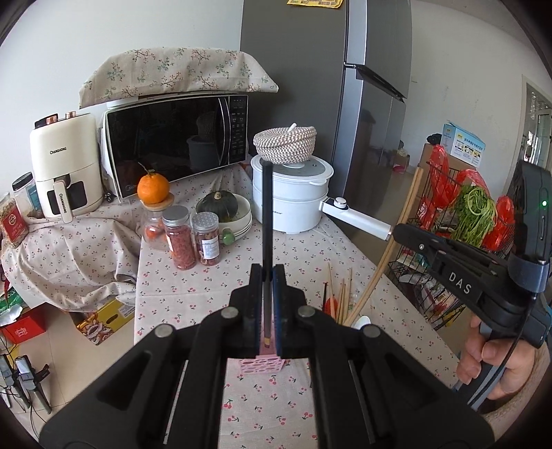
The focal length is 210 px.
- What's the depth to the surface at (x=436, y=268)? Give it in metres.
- The camera is 0.10 m from the surface at (x=436, y=268).
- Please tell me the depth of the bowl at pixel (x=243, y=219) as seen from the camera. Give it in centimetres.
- I'd estimate 53 cm.
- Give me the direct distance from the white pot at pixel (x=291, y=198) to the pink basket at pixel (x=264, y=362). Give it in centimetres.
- Approximately 38 cm.
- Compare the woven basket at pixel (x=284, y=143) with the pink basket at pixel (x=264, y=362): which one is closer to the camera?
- The pink basket is closer to the camera.
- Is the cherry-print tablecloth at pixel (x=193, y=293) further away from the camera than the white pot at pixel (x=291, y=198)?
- Nope
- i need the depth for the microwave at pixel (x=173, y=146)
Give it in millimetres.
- The camera is 529 mm from the microwave at pixel (x=173, y=146).
